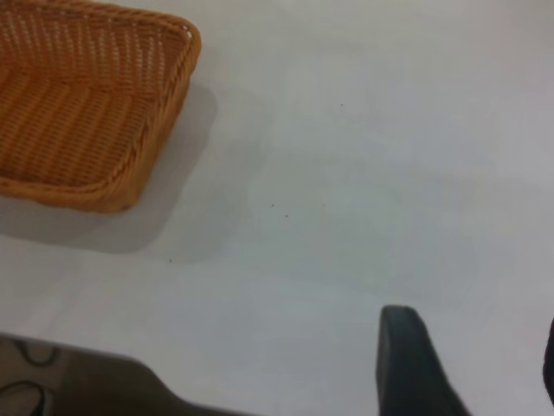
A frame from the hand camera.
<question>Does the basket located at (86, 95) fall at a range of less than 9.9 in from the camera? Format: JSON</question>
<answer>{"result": false}</answer>
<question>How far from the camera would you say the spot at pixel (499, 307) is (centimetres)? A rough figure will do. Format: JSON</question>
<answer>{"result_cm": 43}</answer>
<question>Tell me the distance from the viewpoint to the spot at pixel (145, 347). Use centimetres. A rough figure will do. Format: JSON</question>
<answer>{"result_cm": 42}</answer>
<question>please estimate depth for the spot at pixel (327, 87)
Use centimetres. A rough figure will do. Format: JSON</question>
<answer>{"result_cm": 55}</answer>
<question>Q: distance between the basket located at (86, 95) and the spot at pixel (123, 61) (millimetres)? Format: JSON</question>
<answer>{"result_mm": 55}</answer>
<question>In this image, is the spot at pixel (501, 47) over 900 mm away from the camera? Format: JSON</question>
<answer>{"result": false}</answer>
